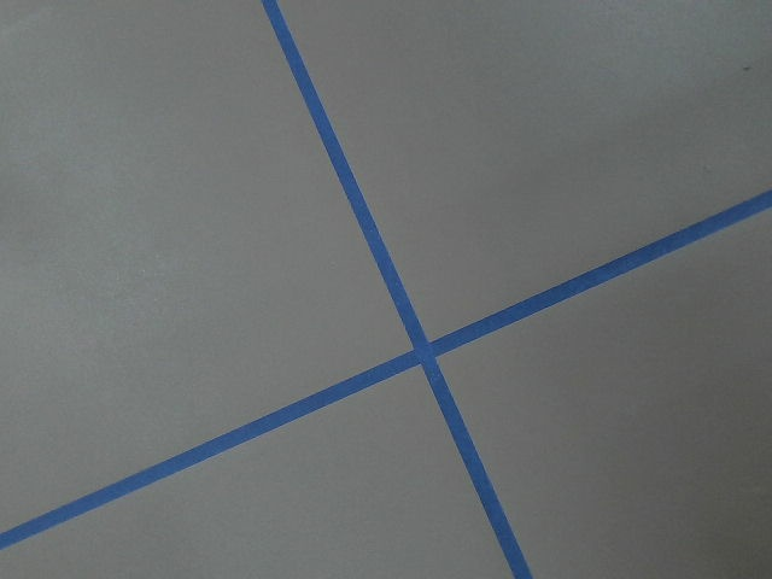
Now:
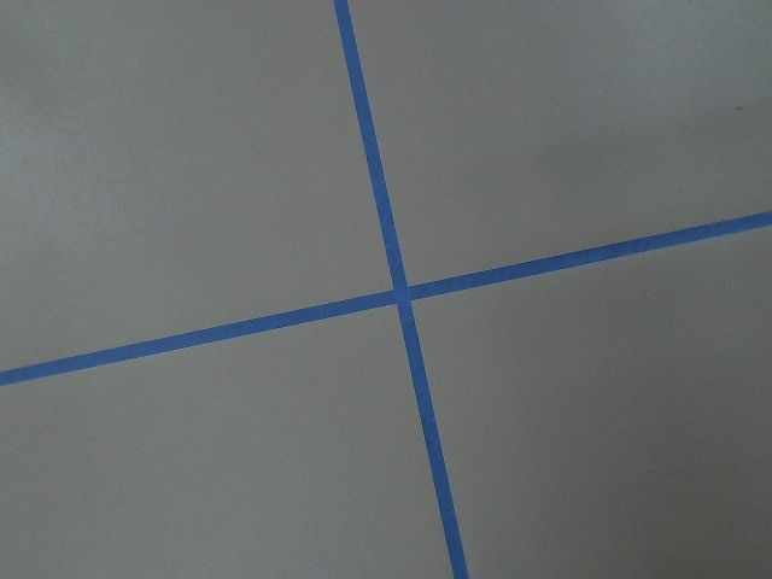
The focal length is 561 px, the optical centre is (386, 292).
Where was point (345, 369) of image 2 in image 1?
[381, 447]
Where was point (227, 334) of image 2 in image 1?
[249, 434]
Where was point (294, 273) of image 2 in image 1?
[306, 353]
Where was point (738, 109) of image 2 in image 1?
[747, 69]
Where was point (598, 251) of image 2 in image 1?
[629, 258]
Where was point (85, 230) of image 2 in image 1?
[90, 356]
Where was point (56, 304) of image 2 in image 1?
[74, 437]
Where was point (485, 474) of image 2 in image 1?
[562, 537]
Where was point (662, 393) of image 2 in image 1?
[745, 403]
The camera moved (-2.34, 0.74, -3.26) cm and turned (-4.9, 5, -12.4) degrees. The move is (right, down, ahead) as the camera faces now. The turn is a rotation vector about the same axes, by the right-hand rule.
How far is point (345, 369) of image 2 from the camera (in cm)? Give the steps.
Same point in image 1: (381, 447)
Lens distortion: small
With the camera's turn undone = (381, 447) rotated by (4.9, -5, 12.4) degrees = (305, 388)
Shift in x = 305 - 345 = -40 px
Pixels from centre = 305 - 386 = -81 px
Depth = (focal length × move right - pixels from centre × move ahead) / shift = (561 × (-2.34) - (-81) × (-3.26)) / (-40) = (-1312.74 - 264.06) / (-40) = -1576.8 / (-40) = 39.4 cm
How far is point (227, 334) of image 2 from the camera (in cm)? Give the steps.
Same point in image 1: (249, 434)
Lens distortion: small
With the camera's turn undone = (249, 434) rotated by (4.9, -5, 12.4) degrees = (176, 349)
Shift in x = 176 - 227 = -51 px
Pixels from centre = 176 - 386 = -210 px
Depth = (focal length × move right - pixels from centre × move ahead) / shift = (561 × (-2.34) - (-210) × (-3.26)) / (-51) = (-1312.74 - 684.6) / (-51) = -1997.34 / (-51) = 39.2 cm
